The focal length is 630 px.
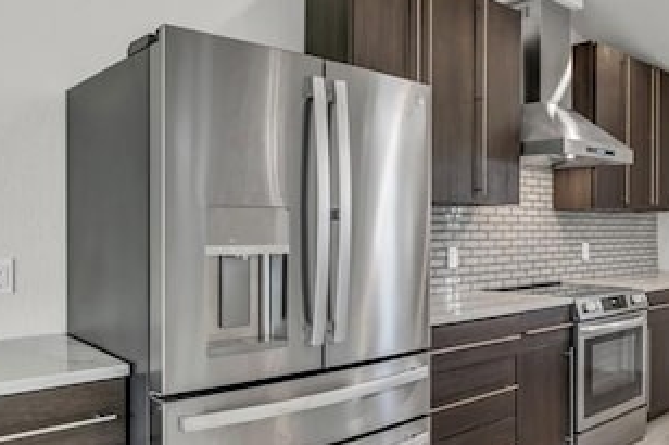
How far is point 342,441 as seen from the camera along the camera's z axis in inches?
81.7

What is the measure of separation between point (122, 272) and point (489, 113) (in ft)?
7.18

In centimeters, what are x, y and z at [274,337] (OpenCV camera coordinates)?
(-17, 35, 199)

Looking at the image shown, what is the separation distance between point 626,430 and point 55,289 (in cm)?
315

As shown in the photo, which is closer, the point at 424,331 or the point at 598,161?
the point at 424,331

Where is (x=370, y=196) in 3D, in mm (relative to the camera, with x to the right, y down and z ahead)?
(133, -87, 2153)

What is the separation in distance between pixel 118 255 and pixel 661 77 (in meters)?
4.47

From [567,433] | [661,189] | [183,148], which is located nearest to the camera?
[183,148]

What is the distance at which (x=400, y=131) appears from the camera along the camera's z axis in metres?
2.25

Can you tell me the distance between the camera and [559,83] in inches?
153

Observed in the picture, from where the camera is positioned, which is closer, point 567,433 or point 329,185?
point 329,185

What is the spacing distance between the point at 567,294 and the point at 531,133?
983 mm

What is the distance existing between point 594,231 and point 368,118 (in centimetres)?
315

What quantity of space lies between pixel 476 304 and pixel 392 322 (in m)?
1.10

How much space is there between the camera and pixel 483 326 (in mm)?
2903

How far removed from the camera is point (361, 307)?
2.13 metres

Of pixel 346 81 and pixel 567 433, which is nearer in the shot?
pixel 346 81

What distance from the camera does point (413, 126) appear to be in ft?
7.50

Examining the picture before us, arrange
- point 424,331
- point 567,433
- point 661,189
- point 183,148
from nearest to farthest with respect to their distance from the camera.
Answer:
point 183,148
point 424,331
point 567,433
point 661,189

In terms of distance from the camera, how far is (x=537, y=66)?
151 inches

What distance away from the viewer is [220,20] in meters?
2.96

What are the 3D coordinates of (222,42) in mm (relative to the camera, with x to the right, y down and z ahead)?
(-295, -503, 1876)

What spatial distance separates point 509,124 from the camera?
3.57m
